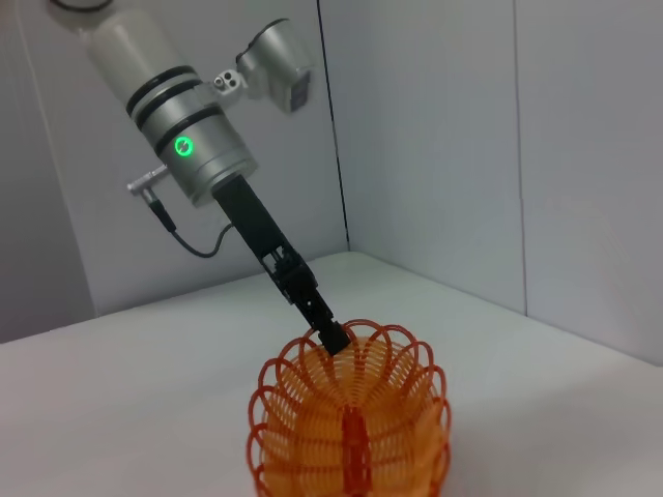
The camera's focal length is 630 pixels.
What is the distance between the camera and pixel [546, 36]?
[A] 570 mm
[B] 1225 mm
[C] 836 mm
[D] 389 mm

[A]

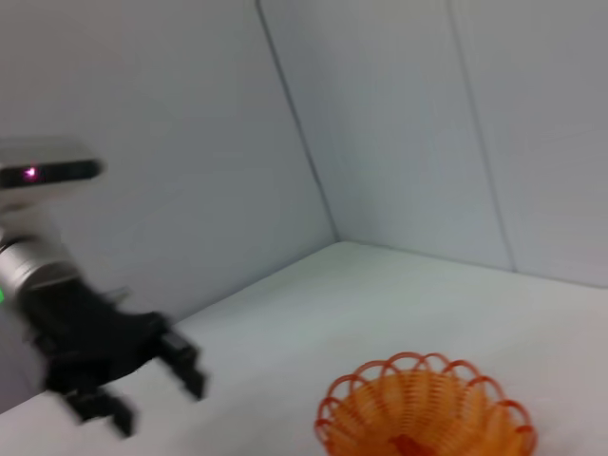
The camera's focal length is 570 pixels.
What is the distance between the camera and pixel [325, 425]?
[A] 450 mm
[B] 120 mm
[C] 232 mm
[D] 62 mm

[A]

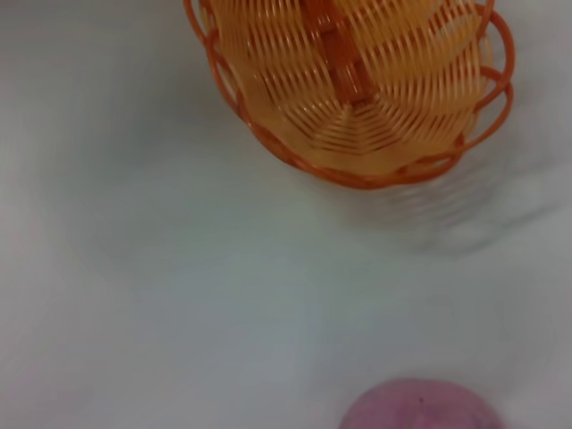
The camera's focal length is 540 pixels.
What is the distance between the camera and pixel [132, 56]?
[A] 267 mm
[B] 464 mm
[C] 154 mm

[A]

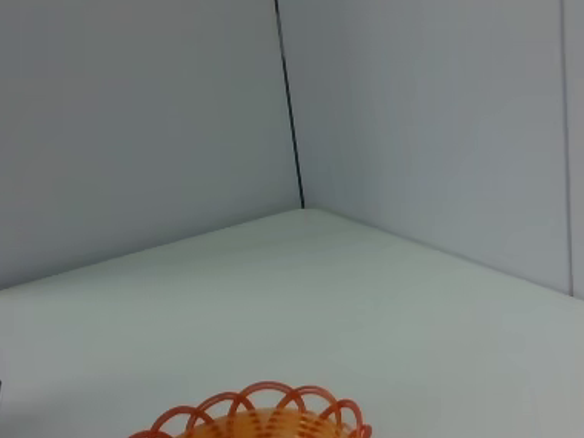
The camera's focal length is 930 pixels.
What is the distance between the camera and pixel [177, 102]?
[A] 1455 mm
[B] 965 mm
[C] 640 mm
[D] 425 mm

[B]

